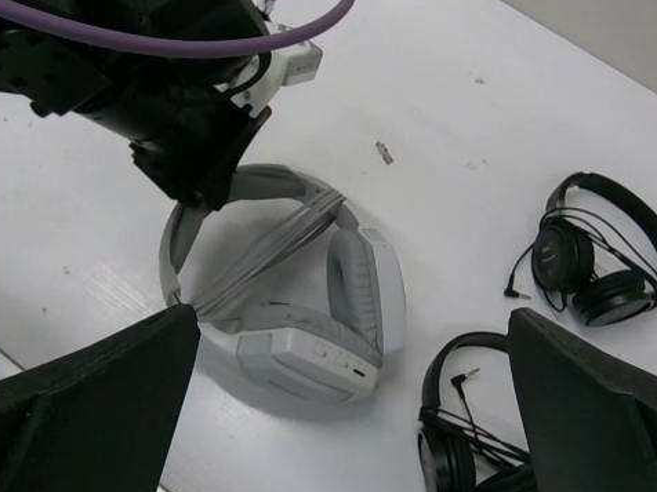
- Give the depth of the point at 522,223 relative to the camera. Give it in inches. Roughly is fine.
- Its depth is about 23 inches.
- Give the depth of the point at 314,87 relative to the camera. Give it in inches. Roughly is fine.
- Its depth is about 25 inches.
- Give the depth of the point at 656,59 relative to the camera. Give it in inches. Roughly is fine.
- Its depth is about 25 inches.
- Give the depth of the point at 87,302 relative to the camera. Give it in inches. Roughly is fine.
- Its depth is about 20 inches.
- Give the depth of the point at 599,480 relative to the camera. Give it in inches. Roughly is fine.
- Its depth is about 3 inches.
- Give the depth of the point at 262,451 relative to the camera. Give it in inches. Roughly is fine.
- Its depth is about 18 inches.
